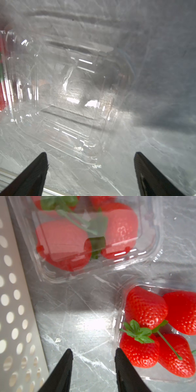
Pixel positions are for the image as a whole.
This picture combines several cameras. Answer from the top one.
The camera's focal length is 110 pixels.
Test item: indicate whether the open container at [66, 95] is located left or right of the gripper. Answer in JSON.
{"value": "left"}
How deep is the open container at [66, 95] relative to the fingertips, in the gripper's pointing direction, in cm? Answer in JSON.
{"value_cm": 4.7}
